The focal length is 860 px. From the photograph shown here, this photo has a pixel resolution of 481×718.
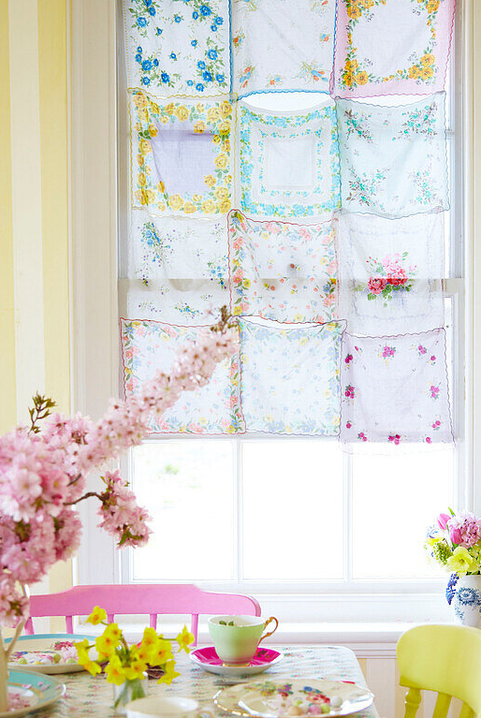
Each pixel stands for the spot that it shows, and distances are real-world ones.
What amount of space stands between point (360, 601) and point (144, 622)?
642mm

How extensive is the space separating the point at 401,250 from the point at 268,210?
1.34ft

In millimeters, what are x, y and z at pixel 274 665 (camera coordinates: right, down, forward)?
(66, 591, 1629)

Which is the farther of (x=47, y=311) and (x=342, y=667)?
(x=47, y=311)

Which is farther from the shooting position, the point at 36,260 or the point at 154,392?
the point at 36,260

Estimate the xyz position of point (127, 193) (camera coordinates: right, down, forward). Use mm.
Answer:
(-333, -490, 2581)

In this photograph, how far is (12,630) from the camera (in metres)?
2.11

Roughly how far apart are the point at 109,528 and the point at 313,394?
125 cm

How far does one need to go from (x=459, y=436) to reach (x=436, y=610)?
52cm

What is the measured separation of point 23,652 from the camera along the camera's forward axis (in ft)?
5.66

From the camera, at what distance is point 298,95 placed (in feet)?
8.37

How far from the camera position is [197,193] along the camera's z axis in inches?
99.7

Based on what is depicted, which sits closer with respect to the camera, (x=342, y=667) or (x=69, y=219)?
(x=342, y=667)

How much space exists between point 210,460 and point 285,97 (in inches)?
43.1

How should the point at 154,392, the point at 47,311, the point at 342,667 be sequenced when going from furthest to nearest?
1. the point at 47,311
2. the point at 342,667
3. the point at 154,392

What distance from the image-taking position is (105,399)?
2.54 m

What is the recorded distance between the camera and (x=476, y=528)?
7.47 ft

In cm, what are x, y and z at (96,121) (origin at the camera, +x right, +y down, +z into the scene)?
(-42, -69, 255)

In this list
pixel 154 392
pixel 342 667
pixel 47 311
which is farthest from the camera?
pixel 47 311

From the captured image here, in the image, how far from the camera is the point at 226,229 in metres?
2.52

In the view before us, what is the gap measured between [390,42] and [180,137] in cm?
67

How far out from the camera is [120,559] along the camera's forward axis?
2524 millimetres

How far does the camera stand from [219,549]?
100 inches
